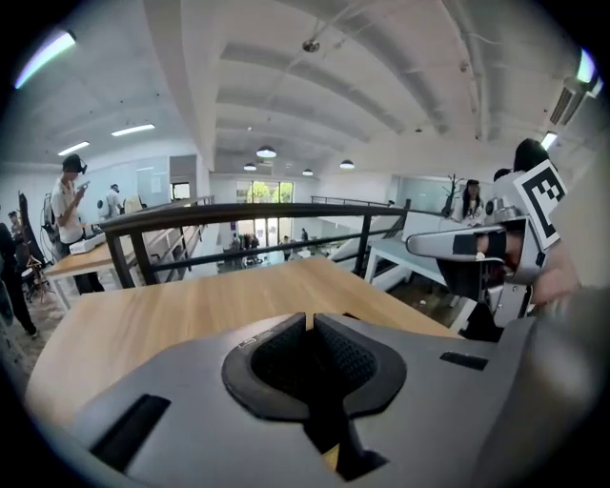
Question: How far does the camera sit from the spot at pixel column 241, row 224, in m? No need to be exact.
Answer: Approximately 6.3 m.

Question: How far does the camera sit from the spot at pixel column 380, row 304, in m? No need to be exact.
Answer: Approximately 0.4 m.

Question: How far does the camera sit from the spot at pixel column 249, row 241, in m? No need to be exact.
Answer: Approximately 6.3 m.

